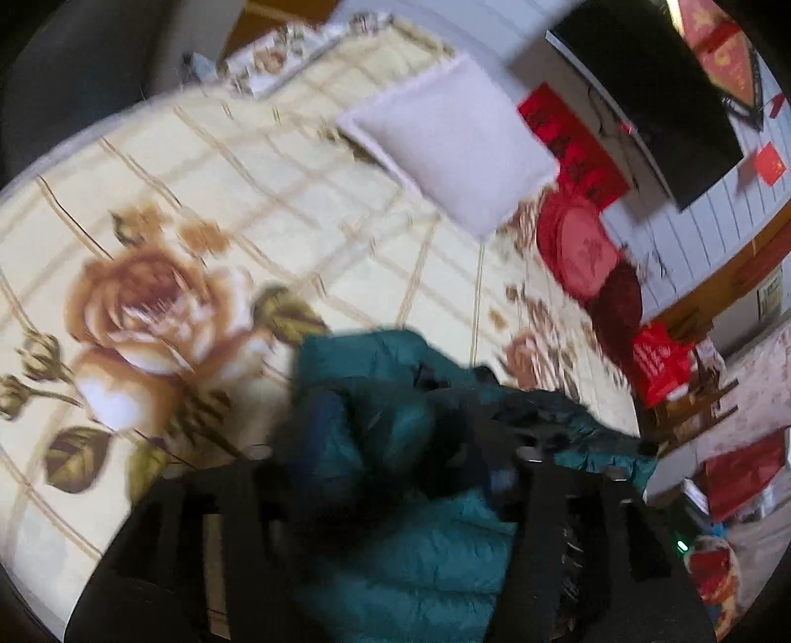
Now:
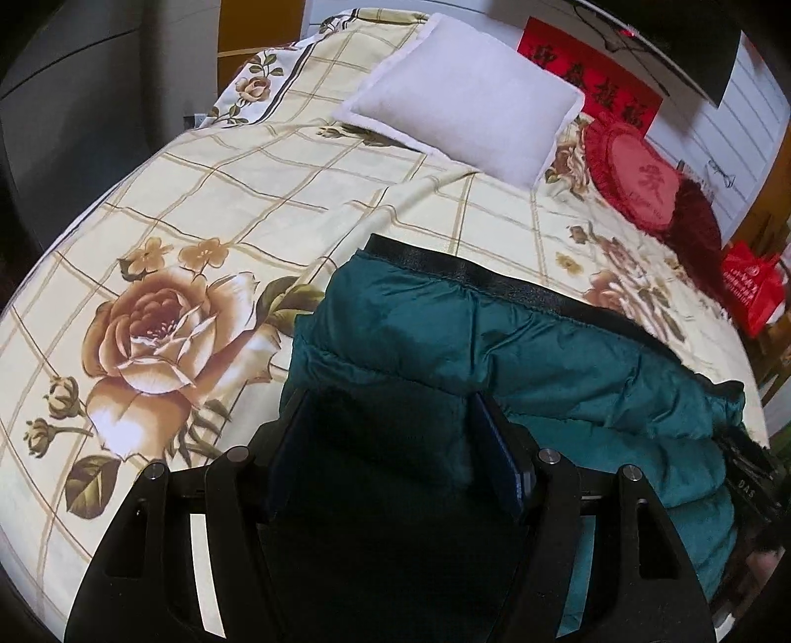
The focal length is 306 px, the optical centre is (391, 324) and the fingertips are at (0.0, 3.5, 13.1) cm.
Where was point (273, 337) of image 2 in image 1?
[270, 341]
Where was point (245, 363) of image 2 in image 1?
[245, 360]
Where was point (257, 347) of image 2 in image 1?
[257, 349]
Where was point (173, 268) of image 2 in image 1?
[172, 244]
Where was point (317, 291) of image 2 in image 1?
[308, 306]
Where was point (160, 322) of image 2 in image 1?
[156, 297]
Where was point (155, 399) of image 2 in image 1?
[153, 378]
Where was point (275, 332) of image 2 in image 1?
[271, 336]
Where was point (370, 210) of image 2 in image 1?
[354, 237]
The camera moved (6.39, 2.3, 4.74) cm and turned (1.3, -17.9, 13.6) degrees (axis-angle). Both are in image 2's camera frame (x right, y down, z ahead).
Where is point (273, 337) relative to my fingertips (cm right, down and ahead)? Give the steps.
Match in image 1: (270, 341)
Lens distortion: small
Without the rotation = (270, 341) rotated by (-1.3, 17.9, -13.6) degrees = (378, 362)
Shift in x = 378 - 273 = 105 px
Pixels from centre = 378 - 391 = -13 px
Depth = (focal length * move right - pixels from centre * move ahead) / shift = (306 * 6.39 - (-13) * 4.74) / 105 = (1955.34 - (-61.62)) / 105 = 2016.96 / 105 = 19.2 cm
Right of the camera ~ -7.8 cm
Down from the camera ~ 0.9 cm
From the fingertips = (right, down, depth) - fingertips = (-7.8, 0.9, 19.2) - (0.0, 3.5, 13.1) = (-7.8, -2.6, 6.1) cm
Between the fingers? no
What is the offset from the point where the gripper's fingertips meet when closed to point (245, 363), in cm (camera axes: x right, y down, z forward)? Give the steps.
Match in image 1: (245, 360)
Lens distortion: small
Without the rotation = (245, 360) rotated by (-1.3, 17.9, -13.6) degrees = (361, 384)
Shift in x = 361 - 245 = 116 px
Pixels from centre = 361 - 391 = -30 px
Depth = (focal length * move right - pixels from centre * move ahead) / shift = (306 * 6.39 - (-30) * 4.74) / 116 = (1955.34 - (-142.2)) / 116 = 2097.54 / 116 = 18.1 cm
Right of the camera ~ -9.5 cm
Down from the camera ~ 2.5 cm
From the fingertips = (right, down, depth) - fingertips = (-9.5, 2.5, 18.1) - (0.0, 3.5, 13.1) = (-9.5, -1.0, 5.0) cm
Between the fingers? no
